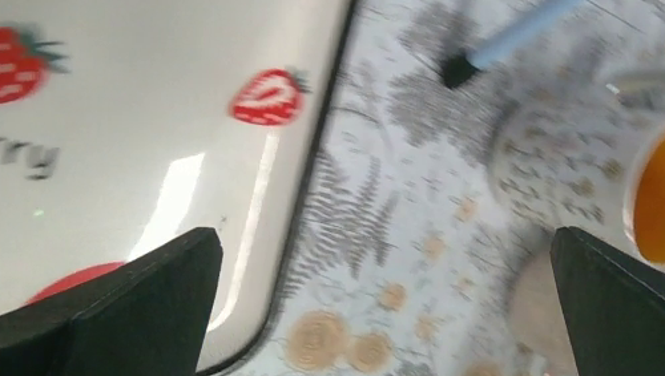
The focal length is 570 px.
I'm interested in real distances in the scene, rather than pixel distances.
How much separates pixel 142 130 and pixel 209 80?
41 mm

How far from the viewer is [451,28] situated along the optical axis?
1.158 ft

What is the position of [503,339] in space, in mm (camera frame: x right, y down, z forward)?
(130, 115, 427)

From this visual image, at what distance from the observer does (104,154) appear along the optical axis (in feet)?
0.950

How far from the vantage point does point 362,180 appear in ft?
1.152

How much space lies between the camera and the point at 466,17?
0.355 meters

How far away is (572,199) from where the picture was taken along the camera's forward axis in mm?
314

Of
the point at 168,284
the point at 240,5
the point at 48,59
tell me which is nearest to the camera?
the point at 168,284

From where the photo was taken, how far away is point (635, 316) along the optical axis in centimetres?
9.6

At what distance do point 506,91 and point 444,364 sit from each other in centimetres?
19.9

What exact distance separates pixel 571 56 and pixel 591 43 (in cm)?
2.1

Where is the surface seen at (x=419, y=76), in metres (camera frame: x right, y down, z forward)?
(0.055, -0.070, 0.351)

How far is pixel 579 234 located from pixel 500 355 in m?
0.330

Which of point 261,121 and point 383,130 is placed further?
point 383,130

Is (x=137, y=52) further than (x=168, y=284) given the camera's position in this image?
Yes

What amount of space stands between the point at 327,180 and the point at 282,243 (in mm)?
47

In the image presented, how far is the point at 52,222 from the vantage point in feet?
0.943

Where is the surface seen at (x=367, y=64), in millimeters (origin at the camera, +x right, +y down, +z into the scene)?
(22, -74, 336)

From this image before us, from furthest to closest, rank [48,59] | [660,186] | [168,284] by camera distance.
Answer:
[660,186] > [48,59] > [168,284]

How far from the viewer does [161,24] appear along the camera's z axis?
28.6cm

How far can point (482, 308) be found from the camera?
41.2 centimetres

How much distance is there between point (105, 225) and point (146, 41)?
0.304ft

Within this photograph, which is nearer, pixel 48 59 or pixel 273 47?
pixel 48 59
